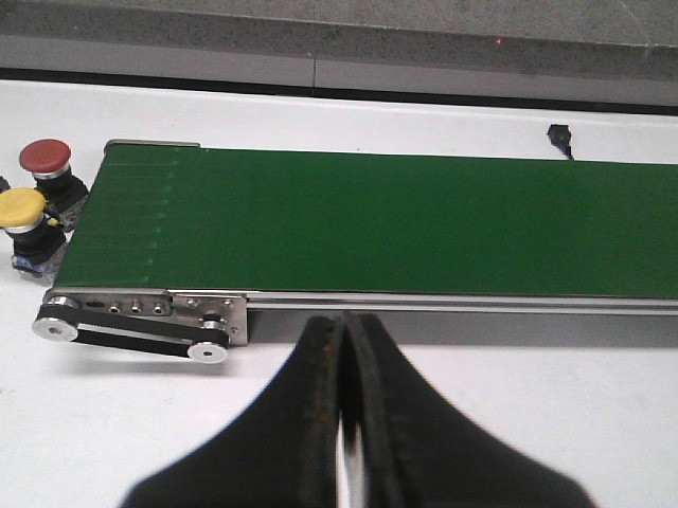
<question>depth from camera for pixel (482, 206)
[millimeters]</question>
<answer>Roughly 431 mm</answer>
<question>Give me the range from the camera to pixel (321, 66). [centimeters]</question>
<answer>Roughly 60.7 cm</answer>
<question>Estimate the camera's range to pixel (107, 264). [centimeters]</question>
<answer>Roughly 36.2 cm</answer>
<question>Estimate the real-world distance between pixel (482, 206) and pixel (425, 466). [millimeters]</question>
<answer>Roughly 386 mm</answer>
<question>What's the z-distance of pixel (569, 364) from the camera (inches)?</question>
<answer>Roughly 16.6 in</answer>
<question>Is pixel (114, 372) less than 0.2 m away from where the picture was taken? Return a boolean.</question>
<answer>False</answer>
